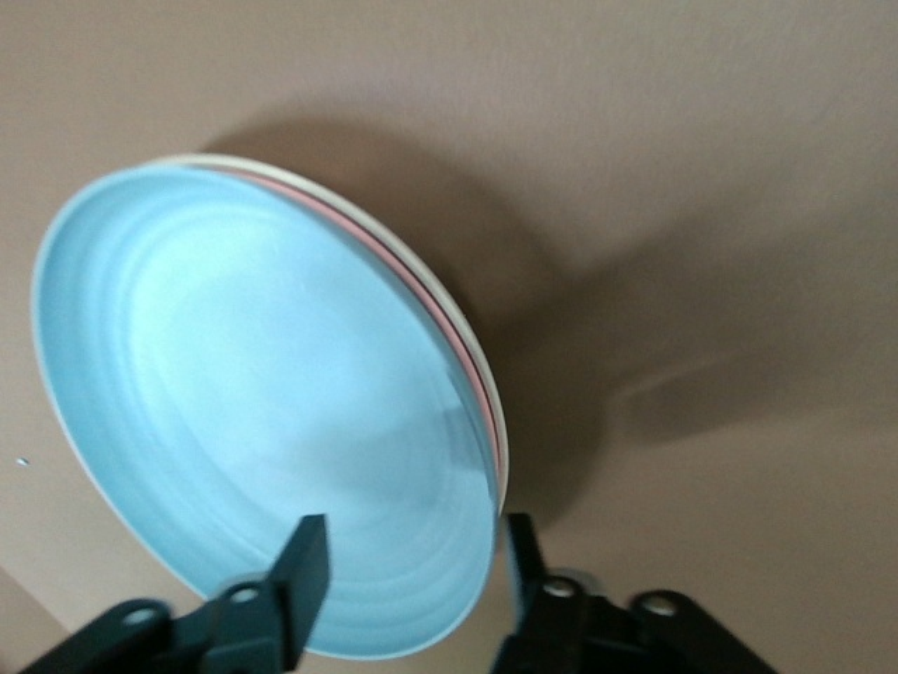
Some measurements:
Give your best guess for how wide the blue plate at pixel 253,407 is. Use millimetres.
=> About 187 millimetres.
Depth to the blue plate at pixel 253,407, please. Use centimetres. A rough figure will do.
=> Close to 22 centimetres.
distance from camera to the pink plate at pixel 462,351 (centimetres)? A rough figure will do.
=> It's 16 centimetres away.
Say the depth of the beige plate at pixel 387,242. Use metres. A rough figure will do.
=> The camera is 0.16 metres from the beige plate at pixel 387,242.
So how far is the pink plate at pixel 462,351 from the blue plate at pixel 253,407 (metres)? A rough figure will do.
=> About 0.11 metres.
